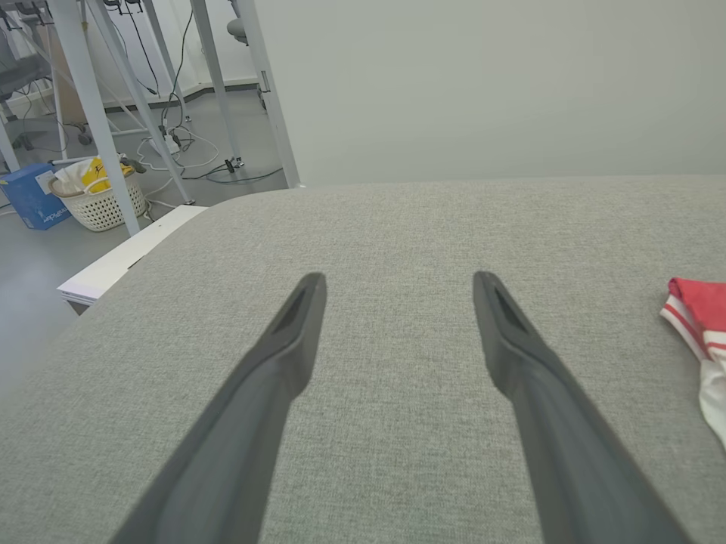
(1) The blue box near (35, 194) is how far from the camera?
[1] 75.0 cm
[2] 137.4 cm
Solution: 2
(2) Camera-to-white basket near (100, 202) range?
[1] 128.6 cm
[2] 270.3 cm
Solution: 1
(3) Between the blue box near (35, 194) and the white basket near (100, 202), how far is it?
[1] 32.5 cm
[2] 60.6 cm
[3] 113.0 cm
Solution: 1
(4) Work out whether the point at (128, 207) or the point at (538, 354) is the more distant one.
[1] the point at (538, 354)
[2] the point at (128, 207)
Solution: 2
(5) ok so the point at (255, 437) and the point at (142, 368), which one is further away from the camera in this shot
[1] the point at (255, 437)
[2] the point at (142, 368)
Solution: 2
